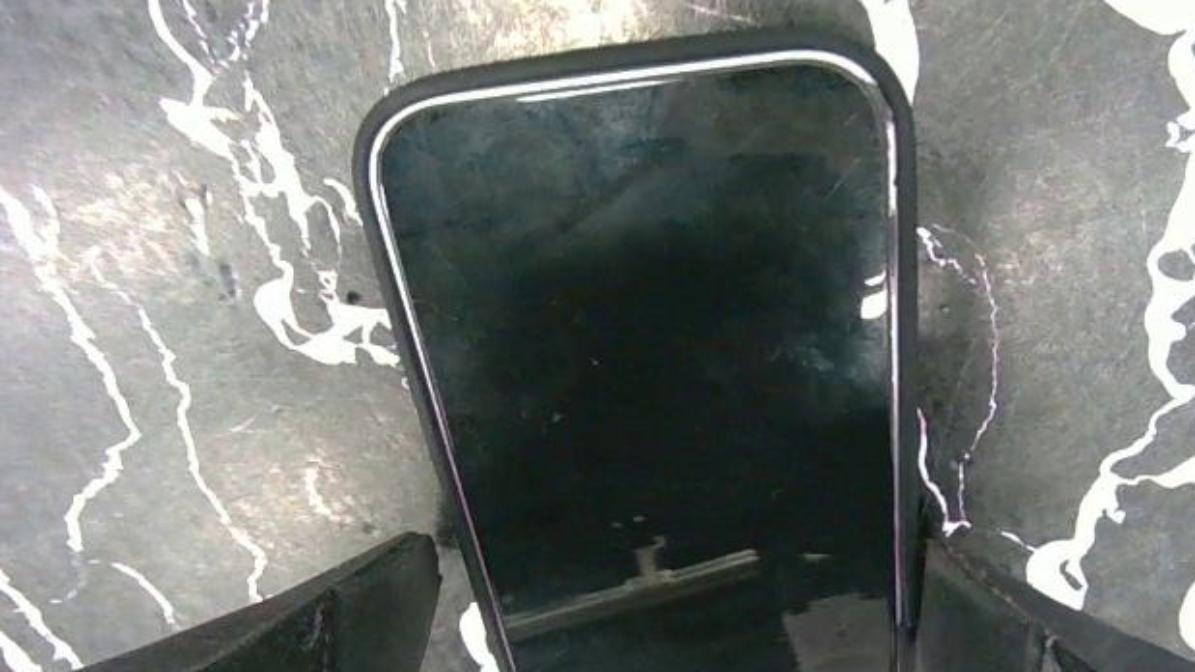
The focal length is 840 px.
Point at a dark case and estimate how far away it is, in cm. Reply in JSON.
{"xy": [626, 60], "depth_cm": 10.7}
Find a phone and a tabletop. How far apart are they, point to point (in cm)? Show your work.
Phone: pixel (665, 466), depth ≈ 13.2 cm
Tabletop: pixel (124, 273), depth ≈ 13.3 cm
Offset in the image plane ≈ 9.2 cm
Depth offset = 13.3 - 13.2 = 0.1 cm
Straight-line distance = √(offset in the image plane² + depth offset²) = √(9.2² + 0.1²) = 9.2 cm
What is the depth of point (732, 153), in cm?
11.1
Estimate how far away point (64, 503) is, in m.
0.154
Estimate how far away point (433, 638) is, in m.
0.166
